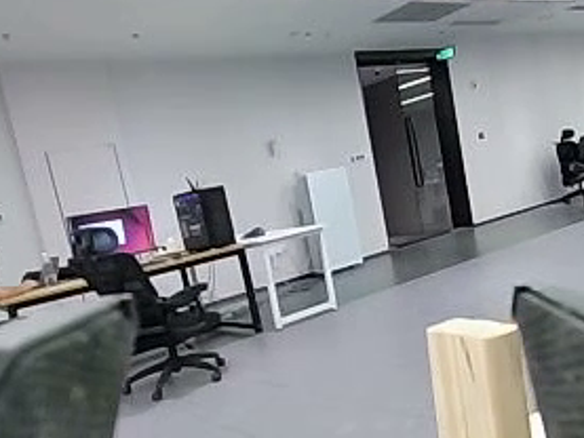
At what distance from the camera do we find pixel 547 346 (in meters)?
0.08

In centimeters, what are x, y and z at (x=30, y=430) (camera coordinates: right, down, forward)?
(-2.8, 2.2, 6.6)

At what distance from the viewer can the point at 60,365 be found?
0.237ft

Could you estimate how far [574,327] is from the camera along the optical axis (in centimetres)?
7.7

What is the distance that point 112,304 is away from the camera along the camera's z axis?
8.9 cm

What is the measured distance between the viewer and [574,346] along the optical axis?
77mm

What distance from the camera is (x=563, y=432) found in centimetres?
8.0

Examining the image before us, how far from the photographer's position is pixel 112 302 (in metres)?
0.09

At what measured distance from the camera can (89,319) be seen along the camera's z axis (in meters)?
0.08

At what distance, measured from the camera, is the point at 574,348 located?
0.253 feet
